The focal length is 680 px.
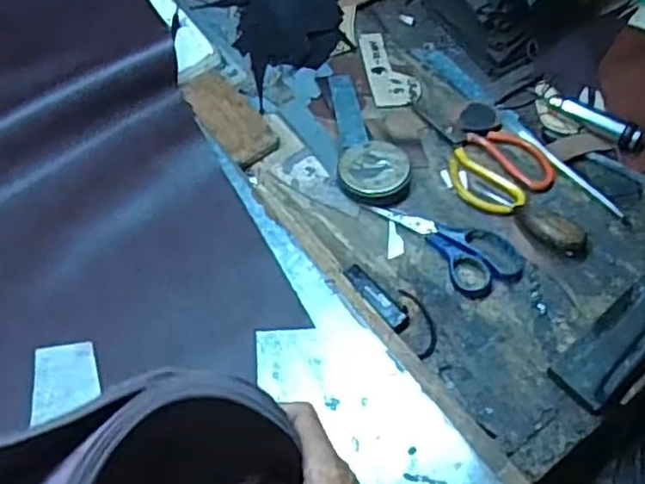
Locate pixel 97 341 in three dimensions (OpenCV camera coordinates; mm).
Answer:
(-208, 92, 629)

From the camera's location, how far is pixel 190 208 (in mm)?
703

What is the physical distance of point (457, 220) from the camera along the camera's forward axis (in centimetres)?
69.7

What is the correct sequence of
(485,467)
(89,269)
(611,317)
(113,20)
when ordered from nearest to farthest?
(485,467)
(611,317)
(89,269)
(113,20)

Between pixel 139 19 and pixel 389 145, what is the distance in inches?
13.96

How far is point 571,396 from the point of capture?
0.582 m

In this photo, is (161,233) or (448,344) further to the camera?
(161,233)

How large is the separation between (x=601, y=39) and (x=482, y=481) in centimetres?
58.3

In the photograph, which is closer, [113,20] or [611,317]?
[611,317]

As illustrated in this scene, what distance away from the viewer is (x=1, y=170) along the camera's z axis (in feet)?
2.338

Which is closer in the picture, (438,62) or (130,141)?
(130,141)

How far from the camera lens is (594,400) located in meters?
0.576

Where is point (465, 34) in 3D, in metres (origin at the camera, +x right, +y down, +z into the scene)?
(0.184, -0.268, 0.876)

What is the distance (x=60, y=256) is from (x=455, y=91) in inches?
18.69

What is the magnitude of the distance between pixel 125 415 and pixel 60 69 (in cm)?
58.6

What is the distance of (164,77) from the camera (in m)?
0.766

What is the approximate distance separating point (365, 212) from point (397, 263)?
2.78 inches

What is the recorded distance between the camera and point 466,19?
888mm

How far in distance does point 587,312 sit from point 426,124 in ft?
0.895

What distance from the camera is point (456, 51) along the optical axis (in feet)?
2.810

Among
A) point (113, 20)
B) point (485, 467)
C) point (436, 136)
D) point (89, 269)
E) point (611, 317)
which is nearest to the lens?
point (485, 467)

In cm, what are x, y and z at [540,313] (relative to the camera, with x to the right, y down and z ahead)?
(20.3, 6.6, 63.2)

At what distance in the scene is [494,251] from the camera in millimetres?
661
